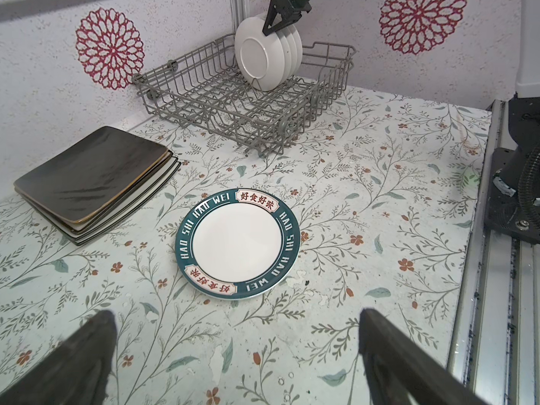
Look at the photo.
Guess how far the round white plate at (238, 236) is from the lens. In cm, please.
38.9 cm

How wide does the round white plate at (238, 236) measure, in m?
0.177 m

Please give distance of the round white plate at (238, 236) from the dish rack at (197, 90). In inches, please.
22.0 in

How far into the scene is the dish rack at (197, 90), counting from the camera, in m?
0.810 m

